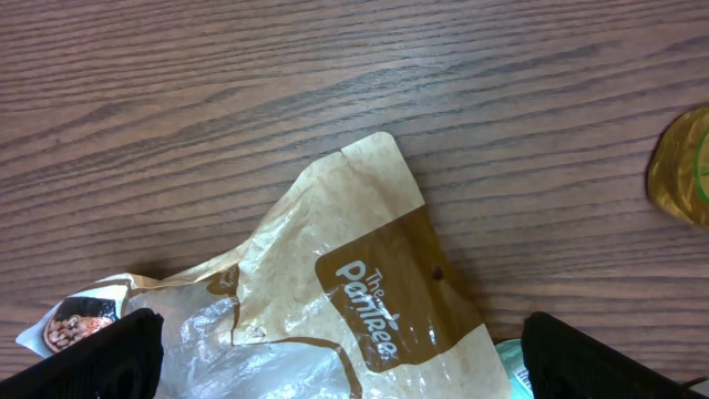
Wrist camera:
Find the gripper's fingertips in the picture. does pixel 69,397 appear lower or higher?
Lower
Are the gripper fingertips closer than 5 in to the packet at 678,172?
Nope
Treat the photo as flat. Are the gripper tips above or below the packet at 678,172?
Below
